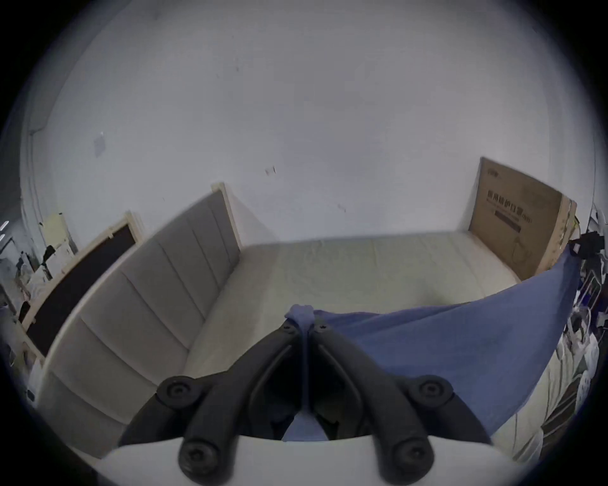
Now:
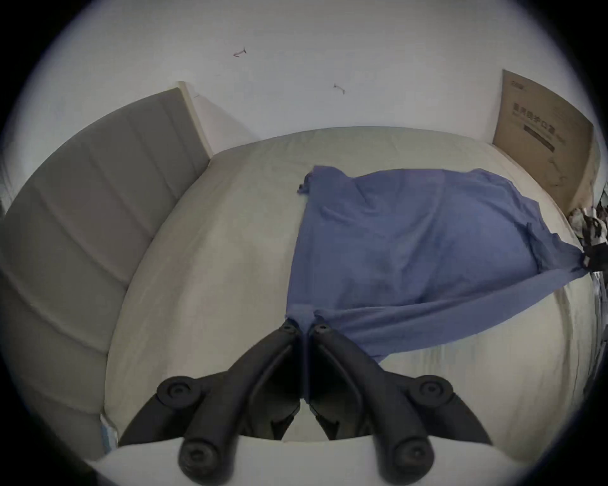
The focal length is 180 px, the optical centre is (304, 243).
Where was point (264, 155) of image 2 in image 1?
[285, 263]
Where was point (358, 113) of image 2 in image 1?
[355, 226]
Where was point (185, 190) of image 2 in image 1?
[225, 280]
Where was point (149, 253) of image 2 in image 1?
[206, 328]
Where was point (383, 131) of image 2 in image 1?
[372, 242]
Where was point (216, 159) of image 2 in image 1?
[245, 253]
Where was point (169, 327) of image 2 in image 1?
hidden
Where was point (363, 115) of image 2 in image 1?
[358, 227]
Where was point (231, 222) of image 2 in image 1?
[270, 321]
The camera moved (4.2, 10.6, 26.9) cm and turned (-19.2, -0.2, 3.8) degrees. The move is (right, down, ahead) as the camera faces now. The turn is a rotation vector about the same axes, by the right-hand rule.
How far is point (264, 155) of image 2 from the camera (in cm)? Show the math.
In image 1: (285, 263)
Lens distortion: too large to triangulate
Depth: about 51.9 cm
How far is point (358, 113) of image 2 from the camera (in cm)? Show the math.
In image 1: (355, 226)
Lens distortion: too large to triangulate
Depth: about 57.0 cm
